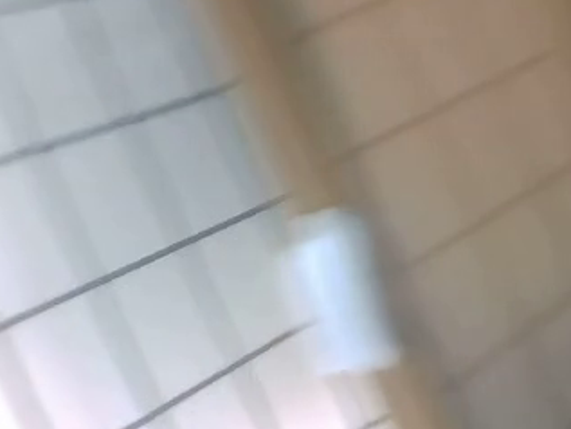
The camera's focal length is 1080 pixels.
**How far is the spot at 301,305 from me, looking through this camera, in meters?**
0.436m

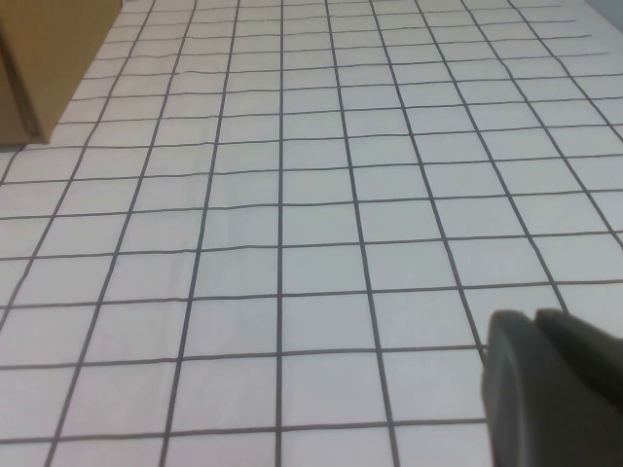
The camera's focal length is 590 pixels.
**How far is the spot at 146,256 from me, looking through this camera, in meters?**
0.344m

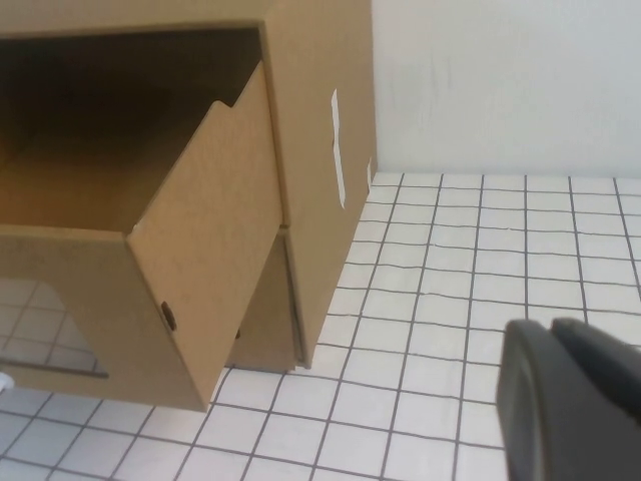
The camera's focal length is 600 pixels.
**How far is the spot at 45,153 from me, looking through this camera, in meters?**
0.506m

